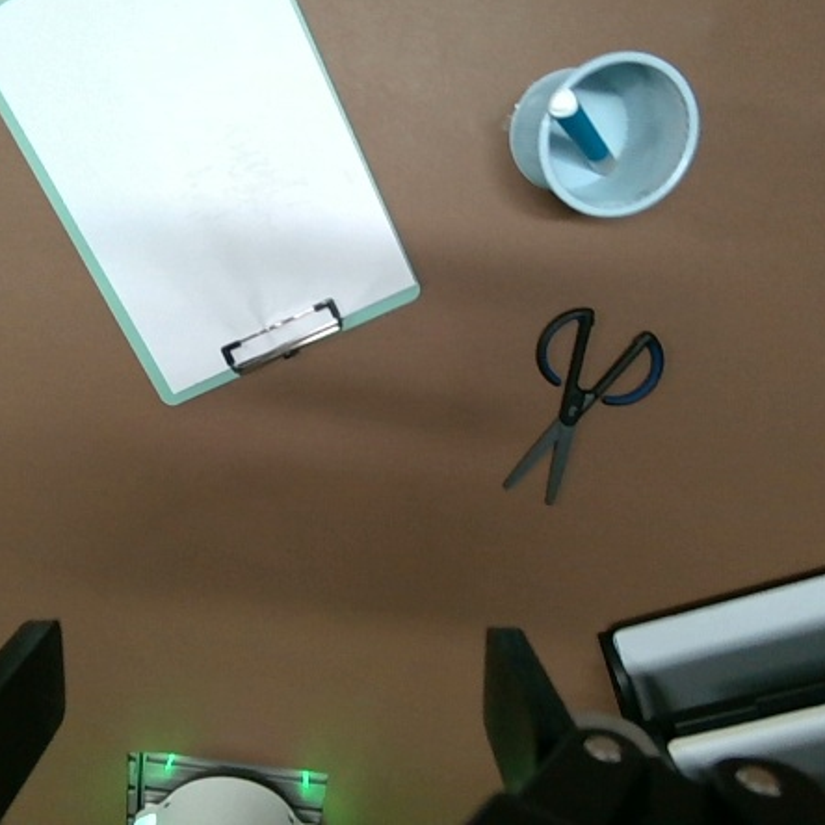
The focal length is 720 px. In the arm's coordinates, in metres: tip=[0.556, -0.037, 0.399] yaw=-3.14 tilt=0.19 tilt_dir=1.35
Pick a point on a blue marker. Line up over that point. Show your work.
Blue marker: pixel (565, 108)
Going straight down, the gripper lands at: (330, 304)
Error right in the image: about 0.132 m
Error up in the image: about 0.131 m
Image right, in the arm's axes = (cos(yaw), sin(yaw)) = (cos(-3.14), sin(-3.14)) = (-1.000, -0.002)
Image up, in the arm's axes = (-sin(yaw), cos(yaw)) = (0.002, -1.000)
Move = error right * image right + error up * image up = 0.132 * (-1.000, -0.002) + 0.131 * (0.002, -1.000) = (-0.132, -0.131) m
Goal = tip + move = (0.556, -0.037) + (-0.132, -0.131) = (0.424, -0.168) m
Length of the move = sqrt((-0.132)^2 + (-0.131)^2) = 0.186 m
Already lined up (within 0.02 m)? 0.186 >= 0.02, so no
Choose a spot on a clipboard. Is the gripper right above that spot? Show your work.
Clipboard: pixel (151, 71)
Going straight down, the gripper lands at: (330, 304)
Error right in the image: about -0.123 m
Error up in the image: about 0.165 m
Image right, in the arm's axes = (cos(yaw), sin(yaw)) = (cos(-3.14), sin(-3.14)) = (-1.000, -0.002)
Image up, in the arm's axes = (-sin(yaw), cos(yaw)) = (0.002, -1.000)
Move = error right * image right + error up * image up = -0.123 * (-1.000, -0.002) + 0.165 * (0.002, -1.000) = (0.123, -0.165) m
Goal = tip + move = (0.556, -0.037) + (0.123, -0.165) = (0.679, -0.202) m
Length of the move = sqrt(0.123^2 + (-0.165)^2) = 0.206 m
Lined up (within 0.02 m)? 0.206 >= 0.02, so no
